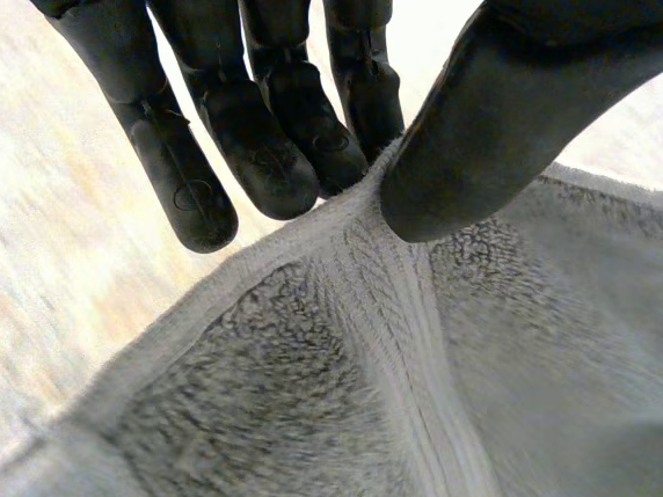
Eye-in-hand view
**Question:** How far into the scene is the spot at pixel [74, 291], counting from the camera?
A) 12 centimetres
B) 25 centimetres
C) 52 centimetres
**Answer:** C) 52 centimetres

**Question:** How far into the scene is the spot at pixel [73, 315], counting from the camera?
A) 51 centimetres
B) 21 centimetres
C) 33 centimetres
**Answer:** A) 51 centimetres

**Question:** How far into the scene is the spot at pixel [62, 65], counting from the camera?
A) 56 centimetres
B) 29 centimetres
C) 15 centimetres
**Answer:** A) 56 centimetres

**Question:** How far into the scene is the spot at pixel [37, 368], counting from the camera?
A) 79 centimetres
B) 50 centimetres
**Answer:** B) 50 centimetres

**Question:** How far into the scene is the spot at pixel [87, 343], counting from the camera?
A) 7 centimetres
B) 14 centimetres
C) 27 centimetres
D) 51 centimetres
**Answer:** D) 51 centimetres

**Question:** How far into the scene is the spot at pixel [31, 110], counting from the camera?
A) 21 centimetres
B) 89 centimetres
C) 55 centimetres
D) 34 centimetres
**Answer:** C) 55 centimetres

